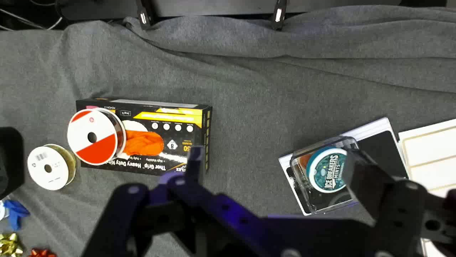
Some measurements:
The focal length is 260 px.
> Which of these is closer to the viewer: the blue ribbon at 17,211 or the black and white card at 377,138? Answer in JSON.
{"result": "black and white card"}
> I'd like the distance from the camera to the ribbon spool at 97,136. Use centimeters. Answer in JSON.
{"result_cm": 47.1}
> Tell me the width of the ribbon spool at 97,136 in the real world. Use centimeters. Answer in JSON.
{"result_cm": 11.0}
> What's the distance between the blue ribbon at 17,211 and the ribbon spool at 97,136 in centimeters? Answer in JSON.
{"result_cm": 36.9}
